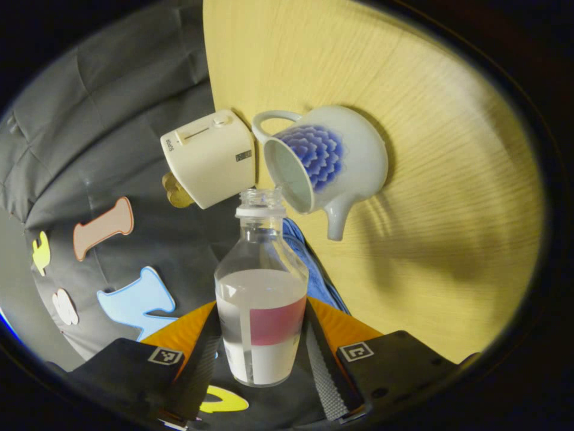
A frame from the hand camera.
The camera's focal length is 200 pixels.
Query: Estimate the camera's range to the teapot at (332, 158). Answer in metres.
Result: 0.10 m
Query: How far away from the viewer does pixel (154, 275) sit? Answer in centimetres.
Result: 43 cm
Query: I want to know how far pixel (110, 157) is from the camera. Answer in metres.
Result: 0.45 m
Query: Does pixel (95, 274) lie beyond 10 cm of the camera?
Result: Yes
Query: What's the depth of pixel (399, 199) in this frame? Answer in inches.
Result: 5 in
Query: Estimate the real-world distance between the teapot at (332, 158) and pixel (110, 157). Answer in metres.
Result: 0.78 m
